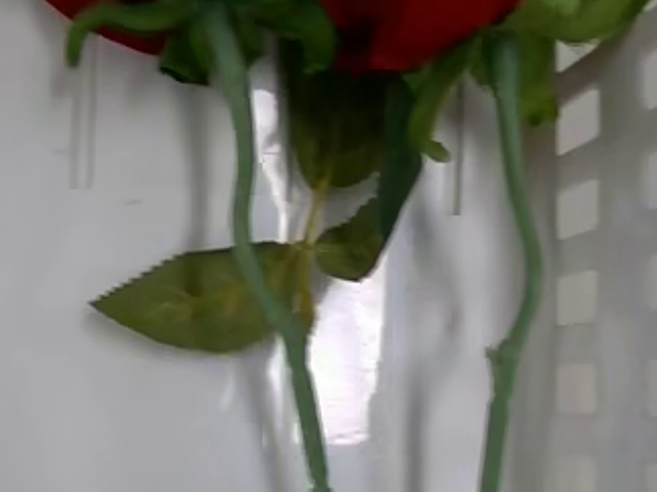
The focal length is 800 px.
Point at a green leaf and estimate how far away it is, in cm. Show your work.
Pixel: (356, 247)
Edges: (324, 270), (379, 231)
Size in pixels = √((379 - 324)² + (270 - 231)²) = 67 px
Actual size ≈ 1.8 cm
Depth = focal length · actual size / size in pixels = 800 · 1.8 / 67 = 21.5 cm
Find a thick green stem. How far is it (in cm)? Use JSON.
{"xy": [501, 57], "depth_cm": 18.8}
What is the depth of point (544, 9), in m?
0.17
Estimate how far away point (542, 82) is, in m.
0.21
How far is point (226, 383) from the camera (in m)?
0.22
